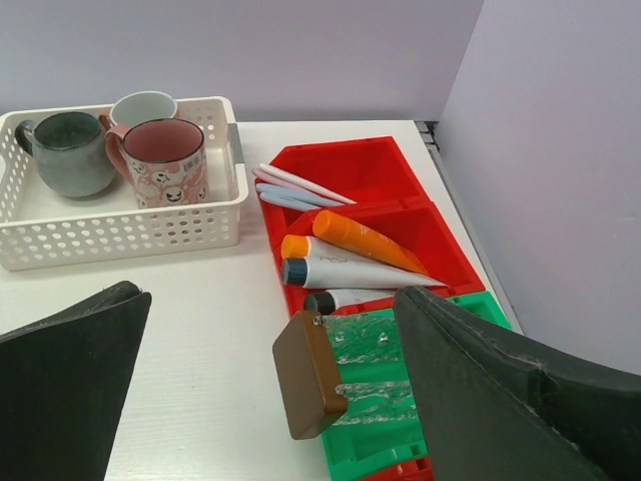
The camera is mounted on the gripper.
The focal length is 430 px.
**Test: the grey-green glazed mug located at column 63, row 140 width greater than 3.9 centimetres? Write 1 for yes and 0 for no.**
1

**Now find how far the pink patterned mug located at column 154, row 150 is from the white basket located at column 40, row 229. Reply in plain English.**
The real-world distance between the white basket located at column 40, row 229 and the pink patterned mug located at column 154, row 150 is approximately 14.1 centimetres.

**distance from camera to the grey-green glazed mug located at column 63, row 140? Reply in plain English.**
The grey-green glazed mug located at column 63, row 140 is at a depth of 51.5 centimetres.

